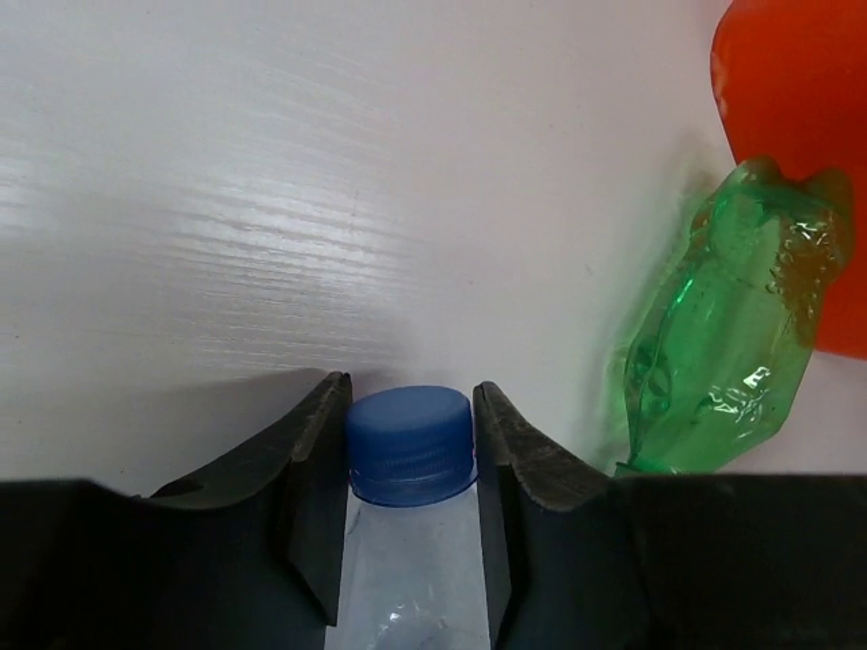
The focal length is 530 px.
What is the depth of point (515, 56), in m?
0.17
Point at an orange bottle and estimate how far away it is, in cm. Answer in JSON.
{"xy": [787, 57], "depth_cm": 20.6}
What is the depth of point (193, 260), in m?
0.12
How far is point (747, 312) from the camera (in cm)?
19.3
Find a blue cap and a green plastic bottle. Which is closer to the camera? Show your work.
Blue cap: pixel (408, 434), depth ≈ 12.4 cm
Green plastic bottle: pixel (721, 351), depth ≈ 19.1 cm
Depths: 12.4 < 19.1
Answer: blue cap
